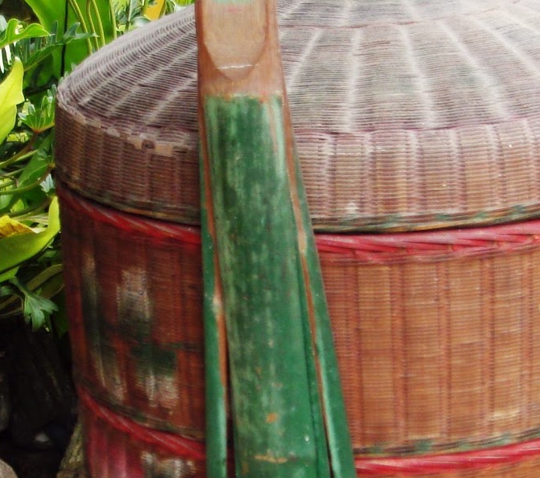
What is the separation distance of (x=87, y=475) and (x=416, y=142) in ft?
1.81

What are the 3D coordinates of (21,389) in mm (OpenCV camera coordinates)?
(-703, 425, 3542)

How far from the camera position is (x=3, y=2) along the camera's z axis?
5109 millimetres

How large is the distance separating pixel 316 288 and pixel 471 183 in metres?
0.16

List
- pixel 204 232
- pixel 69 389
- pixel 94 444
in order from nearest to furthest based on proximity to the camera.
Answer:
pixel 204 232 < pixel 94 444 < pixel 69 389

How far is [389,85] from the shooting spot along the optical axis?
1173mm

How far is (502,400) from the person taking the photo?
1.15m

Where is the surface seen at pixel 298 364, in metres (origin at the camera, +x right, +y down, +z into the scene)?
(0.03, 0.11, 1.10)

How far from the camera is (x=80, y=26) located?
3612mm

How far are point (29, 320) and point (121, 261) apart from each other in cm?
229

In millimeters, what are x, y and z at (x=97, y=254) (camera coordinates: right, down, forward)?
(-167, 15, 1229)

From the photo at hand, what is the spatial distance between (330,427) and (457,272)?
0.17 meters

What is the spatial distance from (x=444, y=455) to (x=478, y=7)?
17.8 inches

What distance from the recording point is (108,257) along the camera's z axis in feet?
3.98

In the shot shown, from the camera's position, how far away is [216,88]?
107cm

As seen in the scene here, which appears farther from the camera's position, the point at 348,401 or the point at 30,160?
the point at 30,160

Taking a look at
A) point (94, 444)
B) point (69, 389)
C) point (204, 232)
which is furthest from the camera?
point (69, 389)

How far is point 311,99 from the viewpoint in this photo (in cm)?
116

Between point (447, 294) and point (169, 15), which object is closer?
point (447, 294)

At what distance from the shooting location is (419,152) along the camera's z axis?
1109mm

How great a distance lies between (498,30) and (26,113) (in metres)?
2.37

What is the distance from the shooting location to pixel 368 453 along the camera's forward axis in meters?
1.14

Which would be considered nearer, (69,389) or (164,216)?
(164,216)
